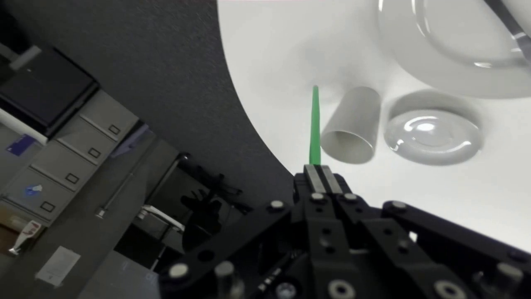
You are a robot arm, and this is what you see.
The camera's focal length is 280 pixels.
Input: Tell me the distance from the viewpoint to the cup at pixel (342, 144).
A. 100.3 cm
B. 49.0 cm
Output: B. 49.0 cm
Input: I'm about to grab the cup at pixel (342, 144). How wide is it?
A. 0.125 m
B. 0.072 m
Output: B. 0.072 m
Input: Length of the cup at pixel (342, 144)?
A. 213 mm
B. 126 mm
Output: B. 126 mm
